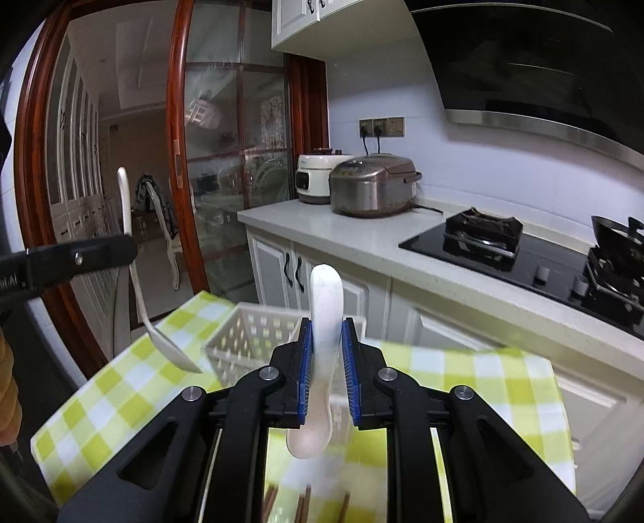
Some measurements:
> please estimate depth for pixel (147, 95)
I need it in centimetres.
Roughly 261.6 centimetres.
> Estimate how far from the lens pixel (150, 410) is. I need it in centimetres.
Roughly 26.4 centimetres.
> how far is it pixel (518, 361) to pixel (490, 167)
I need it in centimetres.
Roughly 73.8 centimetres.
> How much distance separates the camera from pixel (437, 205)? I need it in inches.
Roughly 36.7 inches.
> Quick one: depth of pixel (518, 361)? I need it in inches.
Roughly 12.6 inches.
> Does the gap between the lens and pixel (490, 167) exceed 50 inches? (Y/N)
N.
